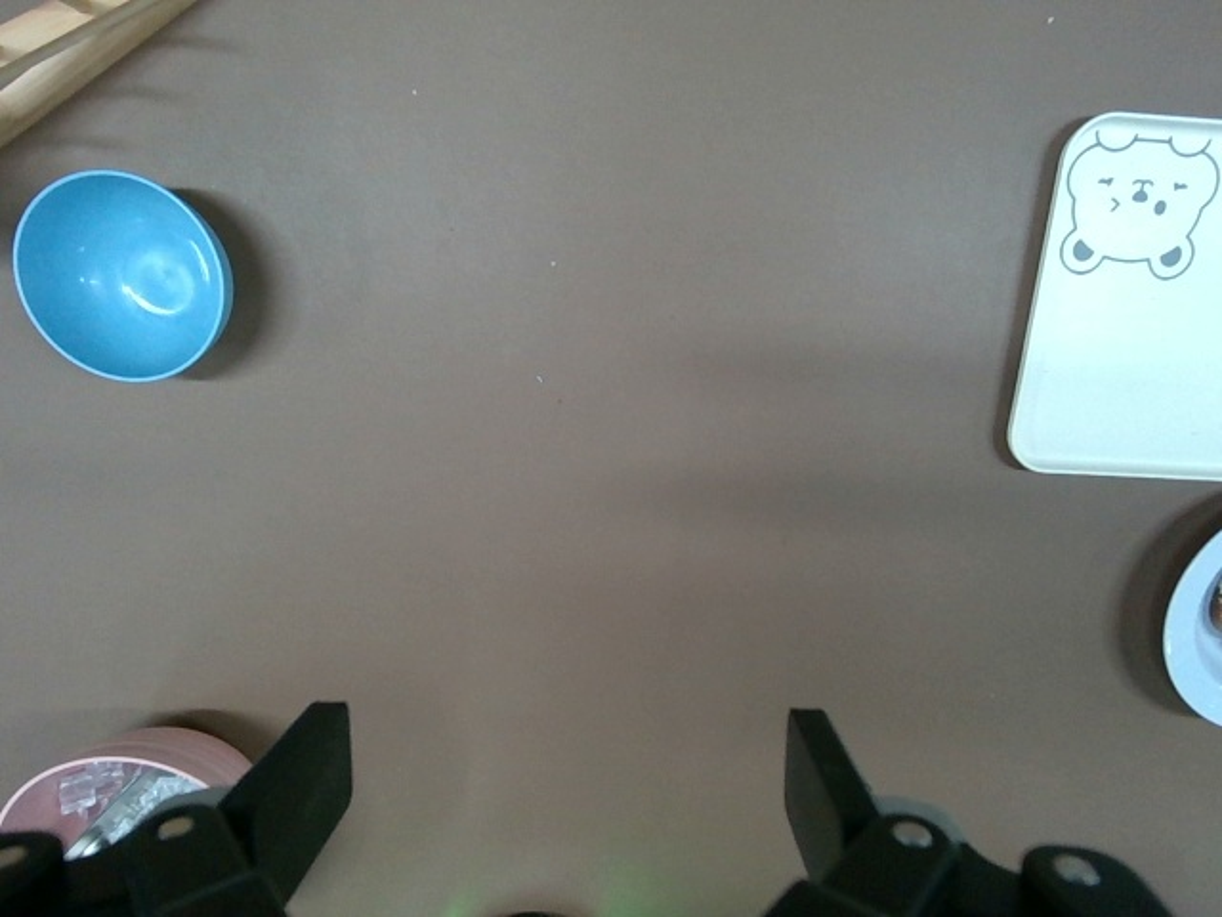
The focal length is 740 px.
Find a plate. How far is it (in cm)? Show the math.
Pixel: (1117, 396)
Endpoints: (1115, 113), (1115, 474)
Size in pixels = 474 - 113 = 361 px
Actual size ≈ 27.4 cm
Depth = focal length × actual size / size in pixels = 740 × 27.4 / 361 = 56.2 cm
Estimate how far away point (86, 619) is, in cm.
59.5
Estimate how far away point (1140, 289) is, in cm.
56.4
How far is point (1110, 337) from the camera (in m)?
0.573
